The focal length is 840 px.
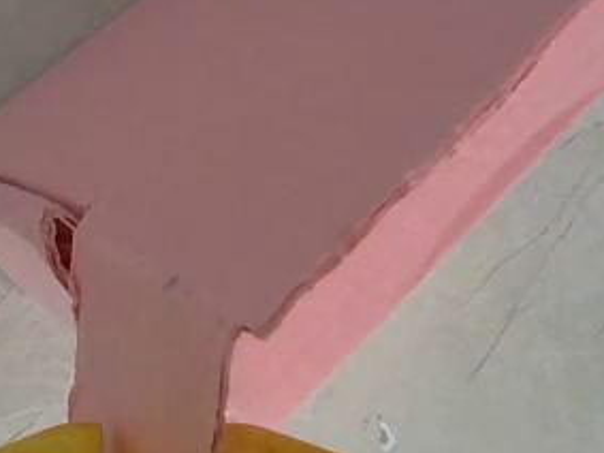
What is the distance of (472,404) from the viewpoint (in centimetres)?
26.6

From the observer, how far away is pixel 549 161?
0.274m

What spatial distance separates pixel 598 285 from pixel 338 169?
227 mm

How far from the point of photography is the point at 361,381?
0.805 ft

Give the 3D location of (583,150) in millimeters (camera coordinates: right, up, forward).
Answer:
(87, 25, 281)

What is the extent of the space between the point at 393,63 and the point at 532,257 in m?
0.192

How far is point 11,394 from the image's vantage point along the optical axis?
196 mm

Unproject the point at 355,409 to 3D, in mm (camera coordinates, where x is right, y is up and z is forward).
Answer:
(14, -50, 245)

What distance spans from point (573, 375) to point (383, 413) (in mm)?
70

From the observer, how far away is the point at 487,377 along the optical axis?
26.8cm

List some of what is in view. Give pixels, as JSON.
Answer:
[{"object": "box", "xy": [400, 41]}]

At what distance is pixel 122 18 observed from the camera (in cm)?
19.4

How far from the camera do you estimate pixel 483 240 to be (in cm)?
26.4

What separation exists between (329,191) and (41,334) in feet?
0.460

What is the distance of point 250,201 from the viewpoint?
0.272 ft
